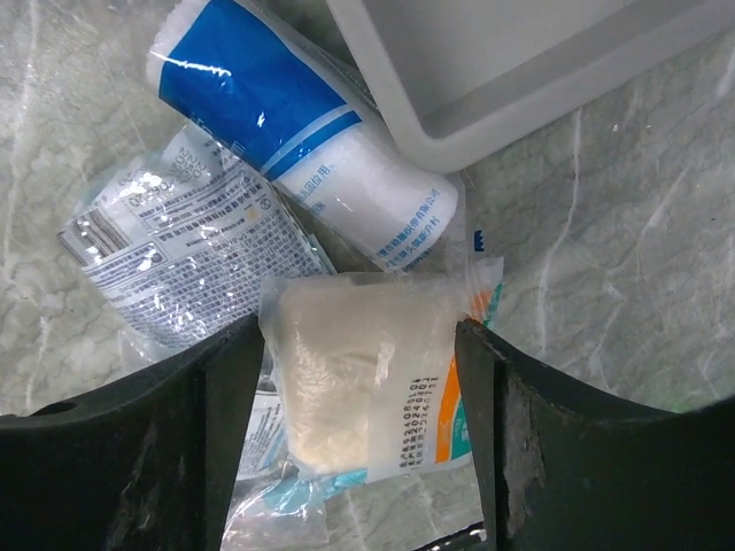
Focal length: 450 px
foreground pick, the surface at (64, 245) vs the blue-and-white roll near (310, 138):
The blue-and-white roll near (310, 138).
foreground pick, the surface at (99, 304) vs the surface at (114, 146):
The surface at (114, 146).
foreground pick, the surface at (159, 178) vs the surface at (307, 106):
The surface at (307, 106).
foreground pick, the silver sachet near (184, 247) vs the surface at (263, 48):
The surface at (263, 48).
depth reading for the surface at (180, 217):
13.0cm.
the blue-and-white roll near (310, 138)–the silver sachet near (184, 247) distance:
5.7cm.
